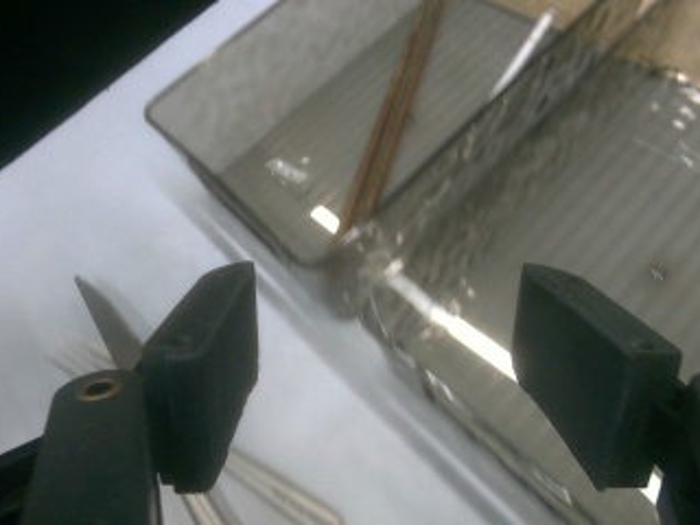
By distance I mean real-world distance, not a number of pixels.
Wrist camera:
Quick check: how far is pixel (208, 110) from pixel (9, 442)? About 0.234 metres.
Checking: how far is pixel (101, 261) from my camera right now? 0.323 metres or so.
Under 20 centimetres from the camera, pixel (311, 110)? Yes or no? no
